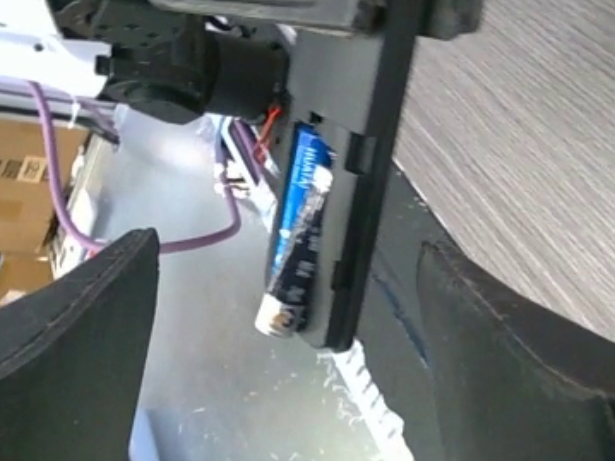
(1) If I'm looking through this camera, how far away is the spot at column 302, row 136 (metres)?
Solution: 0.159 m.
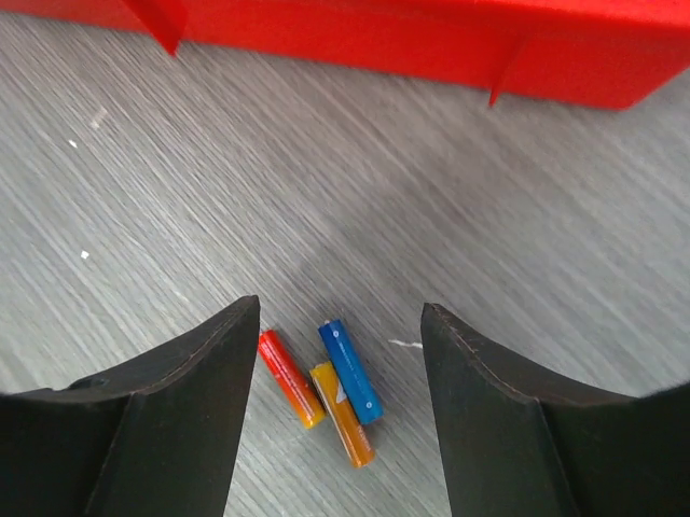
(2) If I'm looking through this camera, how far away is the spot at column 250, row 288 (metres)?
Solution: 0.185 m.
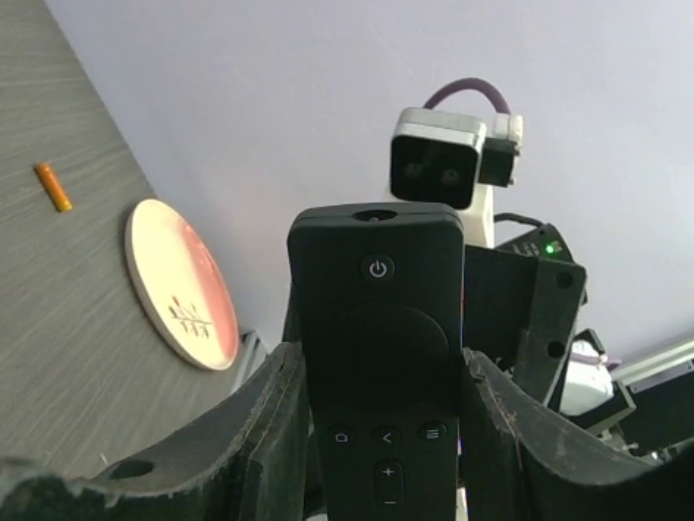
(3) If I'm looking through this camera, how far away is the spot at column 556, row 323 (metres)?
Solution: 0.238 m.
